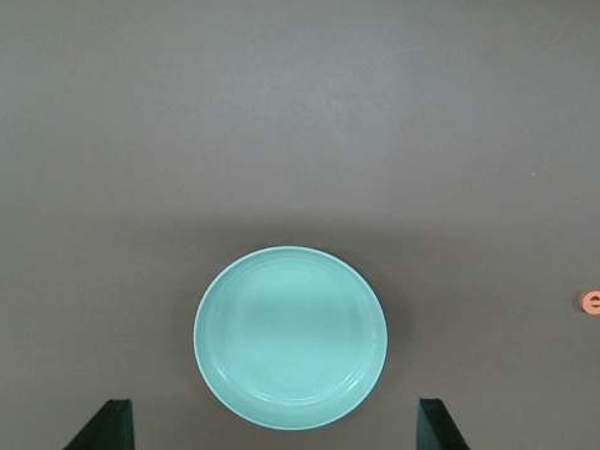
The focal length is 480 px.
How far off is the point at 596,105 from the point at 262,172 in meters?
0.34

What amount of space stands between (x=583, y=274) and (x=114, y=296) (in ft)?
1.62

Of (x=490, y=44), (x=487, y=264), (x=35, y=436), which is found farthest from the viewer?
(x=35, y=436)

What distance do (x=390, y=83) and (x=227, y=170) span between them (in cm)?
18.4

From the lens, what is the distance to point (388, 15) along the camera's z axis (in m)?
0.47

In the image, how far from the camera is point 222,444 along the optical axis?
21.13 inches

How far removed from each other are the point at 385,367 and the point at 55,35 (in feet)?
1.58

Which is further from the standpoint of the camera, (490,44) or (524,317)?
(524,317)

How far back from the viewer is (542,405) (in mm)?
518

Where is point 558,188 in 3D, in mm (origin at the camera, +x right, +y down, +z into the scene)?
(263, -37, 484)

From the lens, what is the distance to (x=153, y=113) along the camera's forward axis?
48.7 centimetres

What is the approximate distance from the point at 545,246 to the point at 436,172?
139 mm

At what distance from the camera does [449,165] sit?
1.589 feet

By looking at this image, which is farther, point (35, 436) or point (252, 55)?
point (35, 436)

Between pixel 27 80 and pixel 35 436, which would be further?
pixel 35 436

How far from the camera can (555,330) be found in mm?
505

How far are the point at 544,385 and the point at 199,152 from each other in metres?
0.45

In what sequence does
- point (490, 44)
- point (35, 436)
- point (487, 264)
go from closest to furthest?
point (490, 44) < point (487, 264) < point (35, 436)

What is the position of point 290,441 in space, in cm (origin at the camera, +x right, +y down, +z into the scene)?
(-1.1, 24.2, 53.4)

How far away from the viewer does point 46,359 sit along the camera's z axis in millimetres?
529

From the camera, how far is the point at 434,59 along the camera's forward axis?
47.0 centimetres

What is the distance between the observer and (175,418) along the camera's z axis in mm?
534

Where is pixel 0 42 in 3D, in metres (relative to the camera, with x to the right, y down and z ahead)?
(-0.299, -0.182, 0.481)
